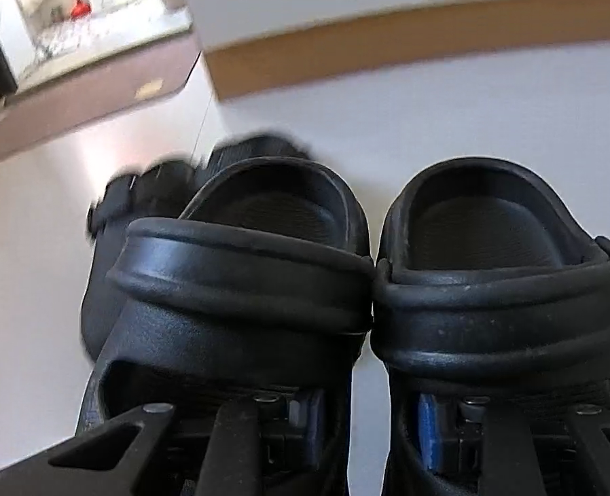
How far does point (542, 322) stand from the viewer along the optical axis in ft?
0.27

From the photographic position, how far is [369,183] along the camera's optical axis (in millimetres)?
499

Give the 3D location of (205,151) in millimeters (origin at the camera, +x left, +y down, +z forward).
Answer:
(131, -125, 639)

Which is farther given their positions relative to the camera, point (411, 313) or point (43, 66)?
point (43, 66)

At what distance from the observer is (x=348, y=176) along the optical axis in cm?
51.5

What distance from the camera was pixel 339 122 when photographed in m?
0.61

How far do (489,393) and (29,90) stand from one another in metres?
1.42

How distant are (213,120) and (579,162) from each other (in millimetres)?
490

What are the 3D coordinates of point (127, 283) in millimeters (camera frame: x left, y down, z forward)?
(41, 8, 110)

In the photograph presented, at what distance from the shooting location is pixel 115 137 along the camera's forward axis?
2.499 ft

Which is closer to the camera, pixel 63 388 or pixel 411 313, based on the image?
pixel 411 313

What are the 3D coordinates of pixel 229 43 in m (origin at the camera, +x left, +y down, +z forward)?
(0.114, -0.289, 0.673)

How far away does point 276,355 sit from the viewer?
0.10 m

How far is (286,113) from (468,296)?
60.8 centimetres

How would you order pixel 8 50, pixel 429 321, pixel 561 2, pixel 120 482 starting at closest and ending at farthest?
pixel 120 482 < pixel 429 321 < pixel 561 2 < pixel 8 50

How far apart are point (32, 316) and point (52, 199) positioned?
24.5 centimetres

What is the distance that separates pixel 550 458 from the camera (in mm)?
72

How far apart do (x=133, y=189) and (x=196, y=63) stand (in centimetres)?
61.1

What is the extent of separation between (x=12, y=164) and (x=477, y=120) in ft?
2.65

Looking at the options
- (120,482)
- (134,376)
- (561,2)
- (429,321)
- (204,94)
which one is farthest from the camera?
(204,94)

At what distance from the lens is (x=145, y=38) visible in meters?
1.14

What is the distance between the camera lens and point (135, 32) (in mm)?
1258

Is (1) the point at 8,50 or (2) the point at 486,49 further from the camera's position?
(1) the point at 8,50
